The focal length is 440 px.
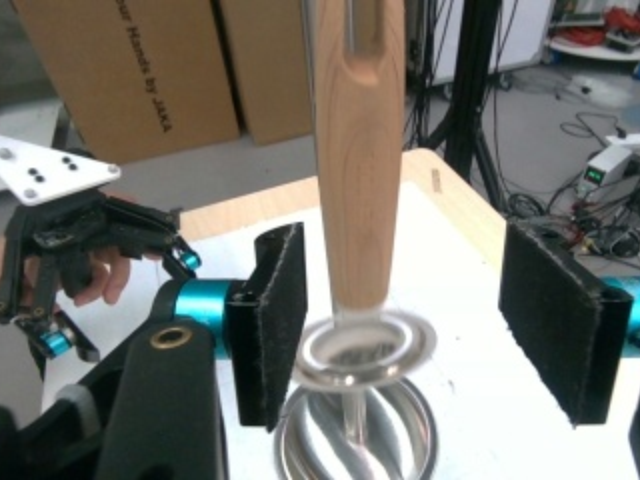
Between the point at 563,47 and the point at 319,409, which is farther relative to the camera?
the point at 563,47

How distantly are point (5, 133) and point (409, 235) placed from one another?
2.253 meters

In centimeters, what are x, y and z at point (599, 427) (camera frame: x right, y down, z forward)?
(25.5, 17.1, 37.4)

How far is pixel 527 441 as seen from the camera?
1.223ft

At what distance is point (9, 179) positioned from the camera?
0.304m

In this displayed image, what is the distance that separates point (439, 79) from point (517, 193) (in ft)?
2.577

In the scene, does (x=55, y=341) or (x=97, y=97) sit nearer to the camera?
(x=55, y=341)

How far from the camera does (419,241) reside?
0.571 metres

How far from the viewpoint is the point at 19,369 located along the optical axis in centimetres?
130.7

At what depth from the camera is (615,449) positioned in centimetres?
35.9

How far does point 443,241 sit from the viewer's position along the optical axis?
0.567 m

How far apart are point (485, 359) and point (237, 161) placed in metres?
1.728

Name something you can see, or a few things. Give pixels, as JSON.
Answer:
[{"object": "wooden-handled utensil", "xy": [361, 171]}]

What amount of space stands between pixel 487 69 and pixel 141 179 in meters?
1.471

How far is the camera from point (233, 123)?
206.9cm

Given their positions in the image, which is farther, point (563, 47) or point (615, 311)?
point (563, 47)

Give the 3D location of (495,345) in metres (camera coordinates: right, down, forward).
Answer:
(0.186, 0.112, 0.447)

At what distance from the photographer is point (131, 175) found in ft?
6.530
